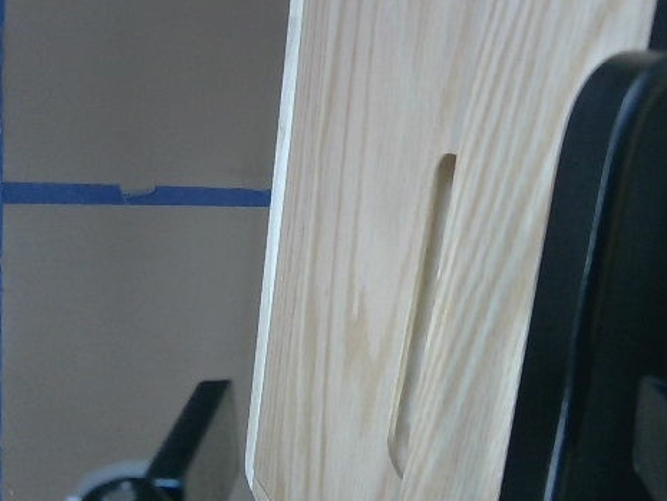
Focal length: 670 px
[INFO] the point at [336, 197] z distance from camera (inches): 11.6
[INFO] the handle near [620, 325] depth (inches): 5.2
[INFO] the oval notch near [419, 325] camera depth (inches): 9.4
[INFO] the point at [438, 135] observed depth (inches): 8.9
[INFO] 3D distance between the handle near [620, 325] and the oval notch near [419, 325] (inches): 4.3
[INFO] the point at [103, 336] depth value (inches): 13.8
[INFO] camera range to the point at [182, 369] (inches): 14.8
